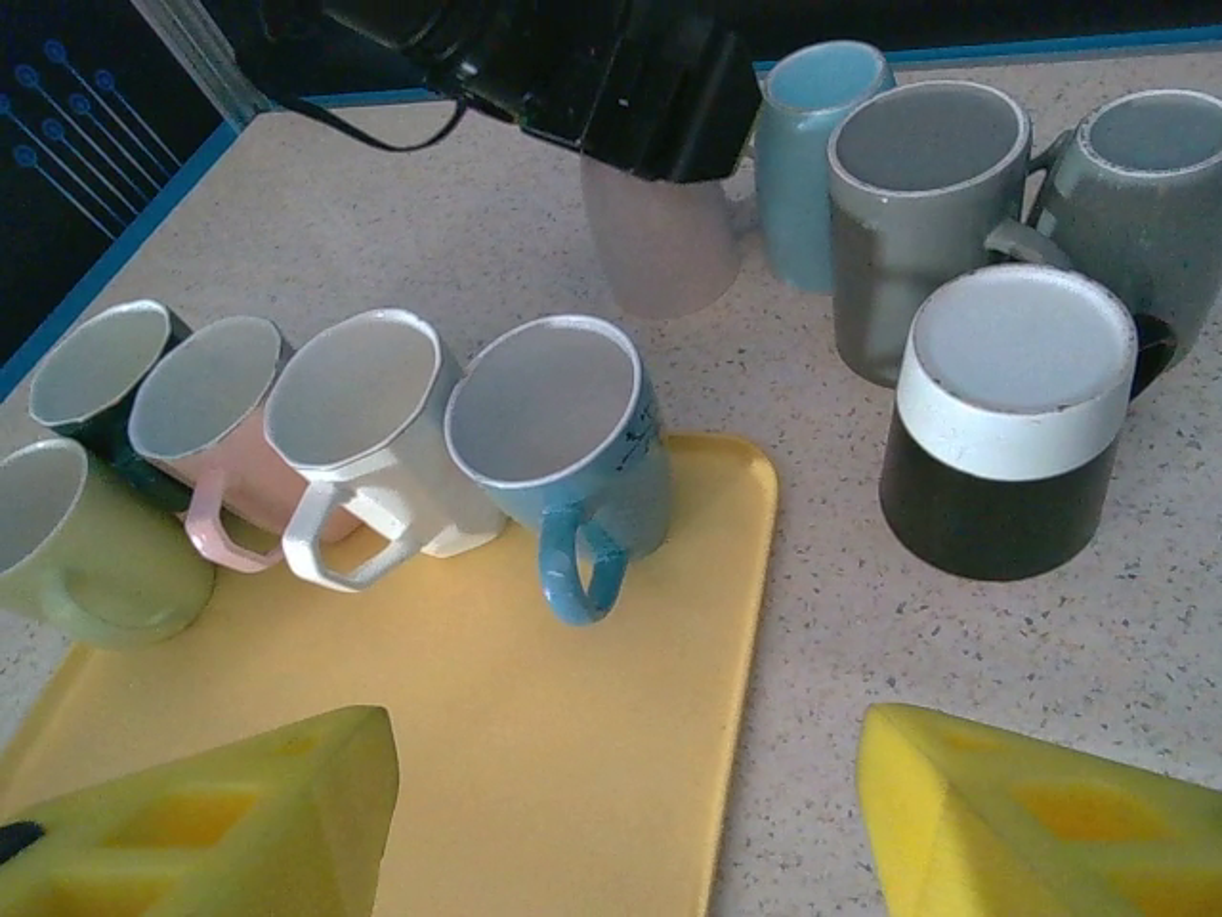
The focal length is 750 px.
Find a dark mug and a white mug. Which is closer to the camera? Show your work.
Dark mug: at (1028, 362), depth: about 23.9 cm
White mug: at (354, 415), depth: about 34.6 cm
Comparison: 23.9 < 34.6
Closer to the camera: dark mug
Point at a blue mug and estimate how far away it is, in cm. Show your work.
Position in the image: (554, 421)
Edges: (500, 337), (645, 555)
Apparent span = sqrt((645 - 500)^2 + (555 - 337)^2) = 262 px
Actual span: about 11.7 cm
Distance = focal length * actual span / apparent span = 750 * 11.7 / 262 = 33.5 cm
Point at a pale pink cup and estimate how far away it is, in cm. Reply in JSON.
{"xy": [197, 411], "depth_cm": 36.3}
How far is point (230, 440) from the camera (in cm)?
32.3
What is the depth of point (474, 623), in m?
0.364
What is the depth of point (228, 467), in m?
0.330
